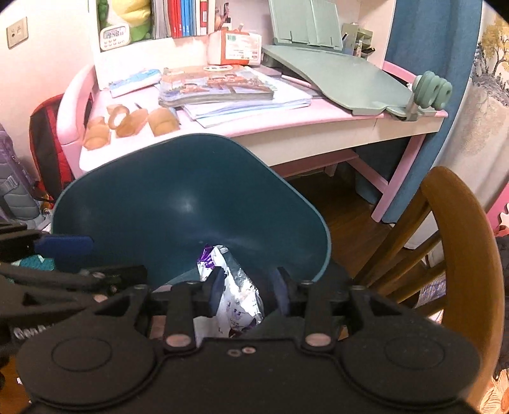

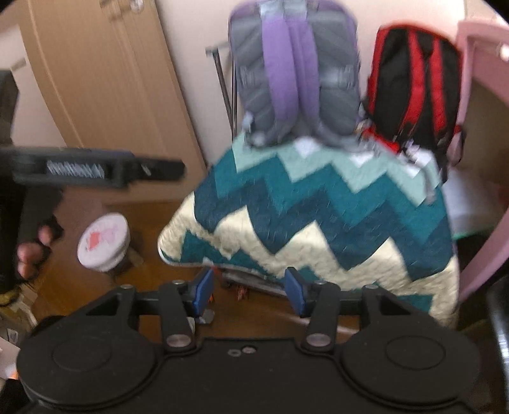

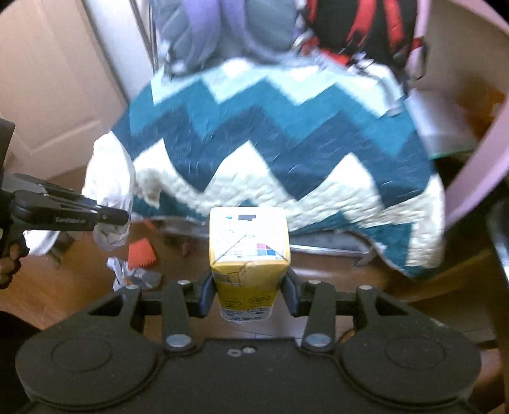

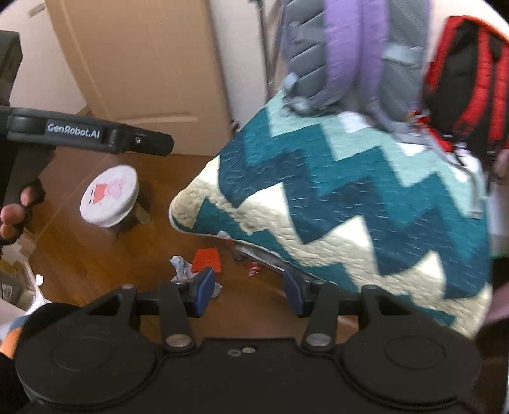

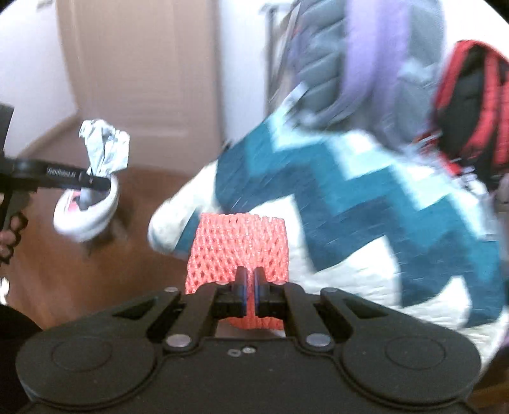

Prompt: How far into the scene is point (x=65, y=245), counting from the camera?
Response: about 29 inches

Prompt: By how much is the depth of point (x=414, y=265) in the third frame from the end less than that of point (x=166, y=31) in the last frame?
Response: 6 inches

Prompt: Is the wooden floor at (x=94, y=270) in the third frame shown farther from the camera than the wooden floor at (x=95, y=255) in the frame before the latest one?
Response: no

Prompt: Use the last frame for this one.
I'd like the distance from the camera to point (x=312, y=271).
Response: about 13 inches

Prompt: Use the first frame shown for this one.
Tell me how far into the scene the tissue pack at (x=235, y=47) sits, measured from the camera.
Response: about 18 inches

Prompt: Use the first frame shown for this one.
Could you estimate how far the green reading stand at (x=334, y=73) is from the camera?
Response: about 18 inches

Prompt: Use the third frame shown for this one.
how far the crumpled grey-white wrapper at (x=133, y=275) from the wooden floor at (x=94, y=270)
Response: about 8 inches

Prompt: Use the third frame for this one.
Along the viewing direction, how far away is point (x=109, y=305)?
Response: about 3 inches

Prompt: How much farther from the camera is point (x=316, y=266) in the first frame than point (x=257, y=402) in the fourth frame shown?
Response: 6 inches

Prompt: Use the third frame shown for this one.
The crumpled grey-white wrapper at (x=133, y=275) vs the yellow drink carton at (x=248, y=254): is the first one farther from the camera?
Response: yes

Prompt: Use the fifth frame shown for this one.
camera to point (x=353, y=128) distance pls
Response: about 19 inches

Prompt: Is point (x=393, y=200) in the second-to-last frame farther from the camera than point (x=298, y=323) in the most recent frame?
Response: yes

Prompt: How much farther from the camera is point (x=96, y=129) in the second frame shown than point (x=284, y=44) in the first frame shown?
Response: 11 inches

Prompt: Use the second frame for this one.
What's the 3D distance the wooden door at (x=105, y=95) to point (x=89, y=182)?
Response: about 37 inches

